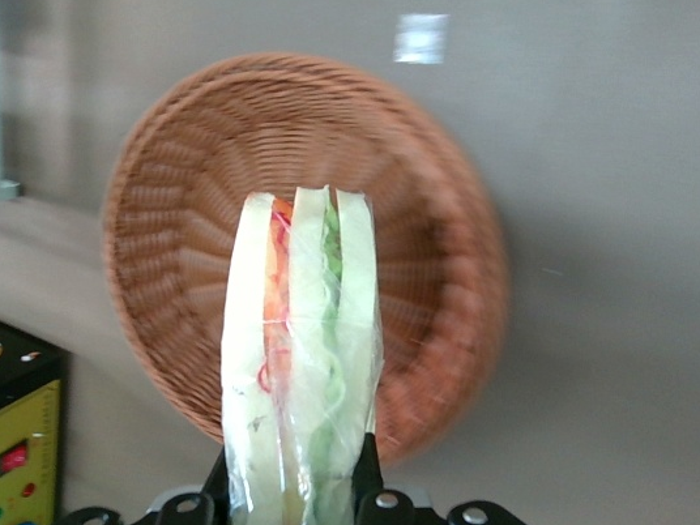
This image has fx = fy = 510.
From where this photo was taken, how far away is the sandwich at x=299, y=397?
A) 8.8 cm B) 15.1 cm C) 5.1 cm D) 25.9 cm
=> B) 15.1 cm
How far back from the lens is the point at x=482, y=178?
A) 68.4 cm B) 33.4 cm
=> B) 33.4 cm
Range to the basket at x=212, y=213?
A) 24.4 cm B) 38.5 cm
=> B) 38.5 cm
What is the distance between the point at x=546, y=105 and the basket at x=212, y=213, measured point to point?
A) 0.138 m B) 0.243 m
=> B) 0.243 m
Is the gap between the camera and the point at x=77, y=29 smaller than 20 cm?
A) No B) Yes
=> A) No
